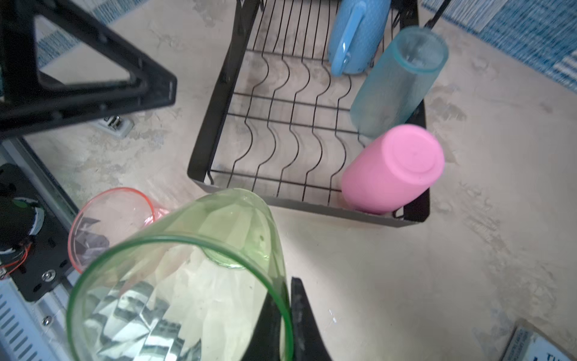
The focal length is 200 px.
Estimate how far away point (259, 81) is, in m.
0.355
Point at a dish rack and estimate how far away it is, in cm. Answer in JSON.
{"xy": [279, 140], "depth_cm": 33.0}
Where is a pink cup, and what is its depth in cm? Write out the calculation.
Pixel: (397, 167)
Edge pixels: (370, 144), (414, 199)
Size in pixels = √((414 − 370)² + (199 − 144)²) = 70 px
Actual size ≈ 6.9 cm
Depth = focal length × actual size / size in pixels = 200 × 6.9 / 70 = 19.7 cm
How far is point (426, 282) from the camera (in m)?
0.276
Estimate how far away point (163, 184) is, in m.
0.314
